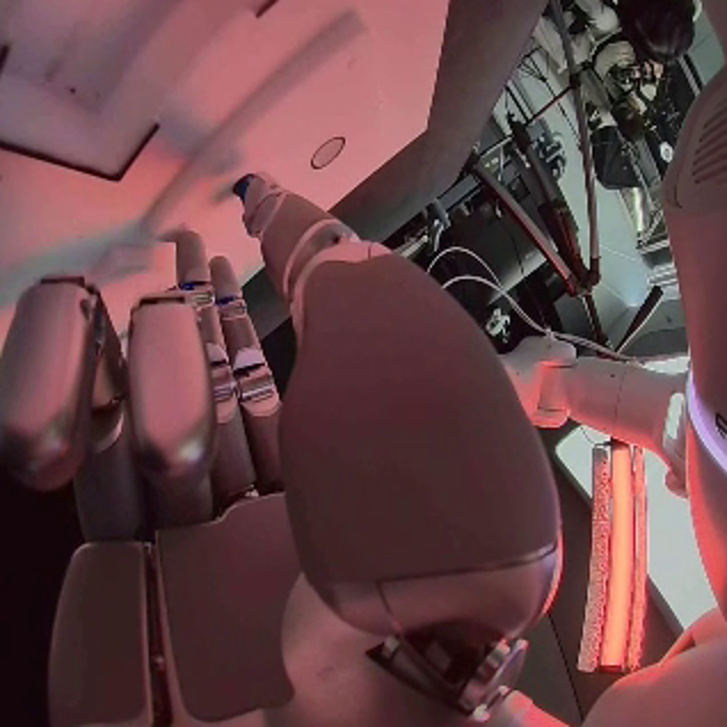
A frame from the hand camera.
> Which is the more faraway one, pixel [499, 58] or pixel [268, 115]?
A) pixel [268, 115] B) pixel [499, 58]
B
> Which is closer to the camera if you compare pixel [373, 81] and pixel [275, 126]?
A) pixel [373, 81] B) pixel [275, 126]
B
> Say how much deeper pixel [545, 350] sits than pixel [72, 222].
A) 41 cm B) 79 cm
A
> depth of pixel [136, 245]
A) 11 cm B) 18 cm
A
